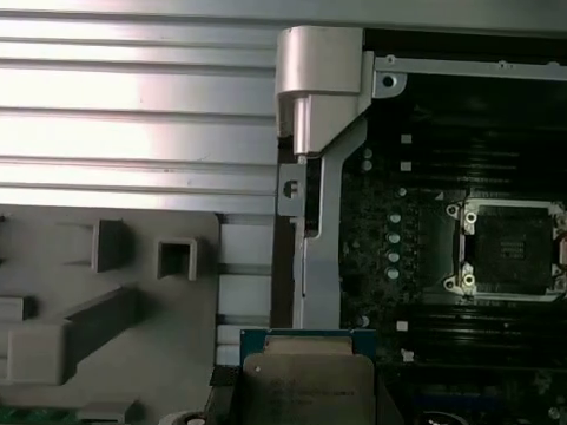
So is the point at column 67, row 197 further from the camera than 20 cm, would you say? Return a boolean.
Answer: true
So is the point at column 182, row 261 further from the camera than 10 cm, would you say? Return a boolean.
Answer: true
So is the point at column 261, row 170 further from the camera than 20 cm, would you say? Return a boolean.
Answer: true
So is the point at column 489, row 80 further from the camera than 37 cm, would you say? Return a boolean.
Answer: false
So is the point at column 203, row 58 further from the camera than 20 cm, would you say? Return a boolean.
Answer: true
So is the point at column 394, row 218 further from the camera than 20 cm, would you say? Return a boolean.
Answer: true
